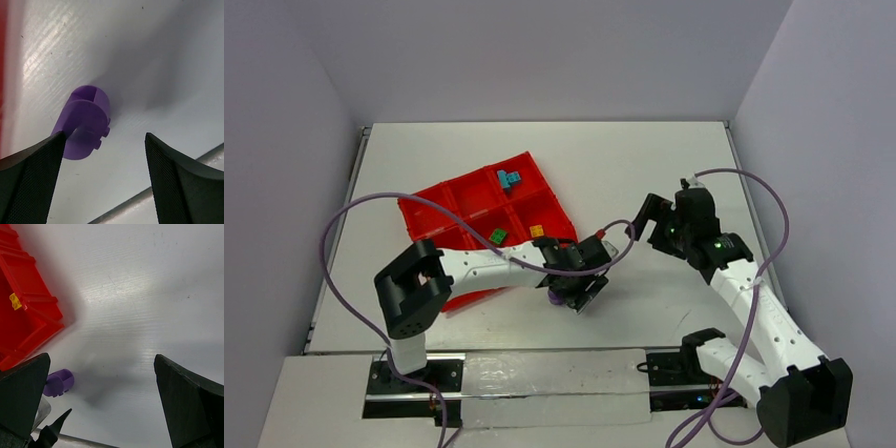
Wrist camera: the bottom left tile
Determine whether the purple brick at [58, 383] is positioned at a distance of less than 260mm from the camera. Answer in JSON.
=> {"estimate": false}
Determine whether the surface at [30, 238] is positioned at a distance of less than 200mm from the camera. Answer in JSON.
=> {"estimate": false}
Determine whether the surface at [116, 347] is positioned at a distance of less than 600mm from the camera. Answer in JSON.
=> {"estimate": true}
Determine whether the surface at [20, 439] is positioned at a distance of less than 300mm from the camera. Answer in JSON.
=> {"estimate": true}
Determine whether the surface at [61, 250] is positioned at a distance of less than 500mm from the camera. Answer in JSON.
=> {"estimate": true}
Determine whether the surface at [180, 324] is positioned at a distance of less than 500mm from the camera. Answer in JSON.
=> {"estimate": true}
